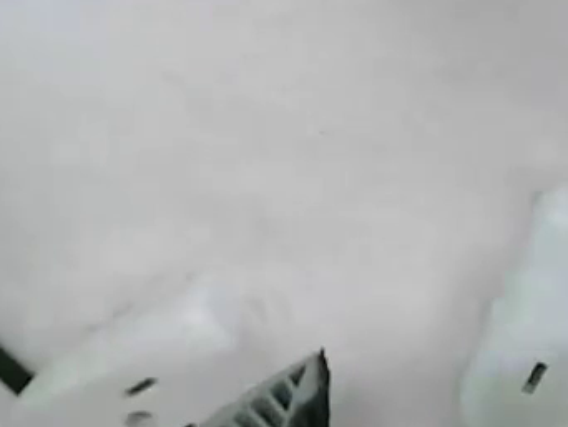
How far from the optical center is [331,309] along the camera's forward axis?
135mm

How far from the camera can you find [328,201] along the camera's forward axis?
0.126 m

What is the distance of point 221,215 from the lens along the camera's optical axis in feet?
0.421

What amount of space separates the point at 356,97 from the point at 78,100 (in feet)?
0.142

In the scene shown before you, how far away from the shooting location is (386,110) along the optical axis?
0.118 m

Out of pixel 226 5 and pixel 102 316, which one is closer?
pixel 226 5

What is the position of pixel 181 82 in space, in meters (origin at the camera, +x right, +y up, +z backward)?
(-0.016, 0.020, -0.119)

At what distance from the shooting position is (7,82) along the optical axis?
12.2 centimetres

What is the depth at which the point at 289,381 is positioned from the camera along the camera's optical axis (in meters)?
0.119

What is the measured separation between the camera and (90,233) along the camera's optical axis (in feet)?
0.433

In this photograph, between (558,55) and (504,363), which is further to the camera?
(504,363)

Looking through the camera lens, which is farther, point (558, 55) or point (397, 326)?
point (397, 326)

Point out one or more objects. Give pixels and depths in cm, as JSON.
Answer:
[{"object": "white table", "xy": [258, 95], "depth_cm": 11.9}]

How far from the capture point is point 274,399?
0.116 meters

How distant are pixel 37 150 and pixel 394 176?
5.8 centimetres

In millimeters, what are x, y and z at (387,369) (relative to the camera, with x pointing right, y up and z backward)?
(19, -29, -139)

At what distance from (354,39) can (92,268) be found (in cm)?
6.0
